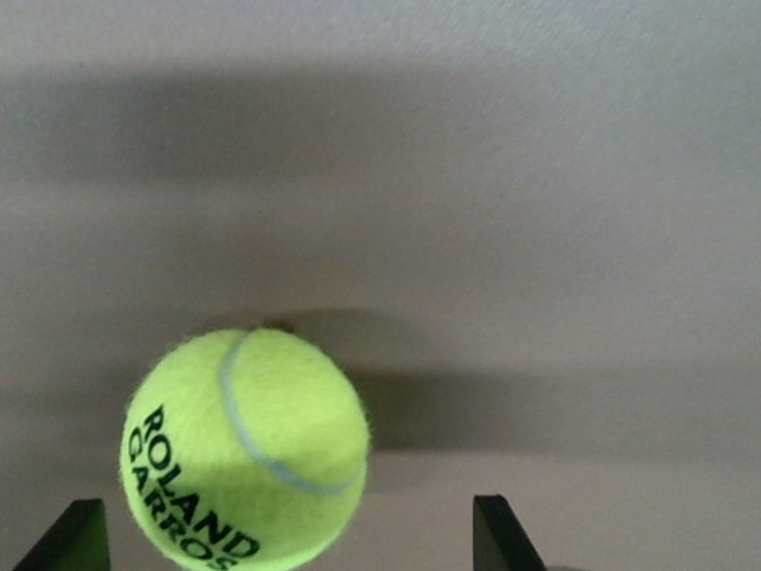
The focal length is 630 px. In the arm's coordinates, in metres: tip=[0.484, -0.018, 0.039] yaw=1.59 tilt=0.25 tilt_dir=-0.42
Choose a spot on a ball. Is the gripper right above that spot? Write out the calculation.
Ball: at (248, 438)
Spot straight below the gripper: (290, 510)
Error right in the image: about -0.008 m
Error up in the image: about 0.026 m
Image right, in the arm's axes = (cos(yaw), sin(yaw)) = (cos(1.59), sin(1.59)) = (-0.019, 1.000)
Image up, in the arm's axes = (-sin(yaw), cos(yaw)) = (-1.000, -0.019)
Move = error right * image right + error up * image up = -0.008 * (-0.019, 1.000) + 0.026 * (-1.000, -0.019) = (-0.026, -0.008) m
Target = tip + move = (0.484, -0.018) + (-0.026, -0.008) = (0.458, -0.026) m
Length of the move = sqrt((-0.026)^2 + (-0.008)^2) = 0.027 m
Lined up (within 0.02 m)? 0.027 >= 0.02, so no
